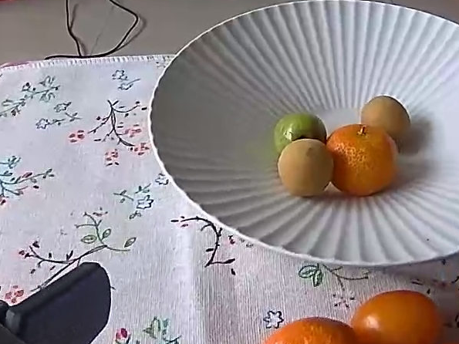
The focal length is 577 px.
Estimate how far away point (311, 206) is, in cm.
26.4
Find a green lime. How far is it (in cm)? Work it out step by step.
Position in the image: (297, 132)
Edges: (272, 137), (321, 122)
Size in pixels = sqrt((321 - 272)**2 + (137 - 122)**2) = 51 px
Real size ~ 2.5 cm
Distance from the camera = focal length * real size / size in pixels = 577 * 2.5 / 51 = 28.3 cm
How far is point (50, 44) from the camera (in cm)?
102.1
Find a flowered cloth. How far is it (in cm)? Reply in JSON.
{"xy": [38, 168], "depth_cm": 30.6}
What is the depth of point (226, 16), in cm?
109.8
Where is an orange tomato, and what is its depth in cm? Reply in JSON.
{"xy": [397, 327], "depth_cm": 20.9}
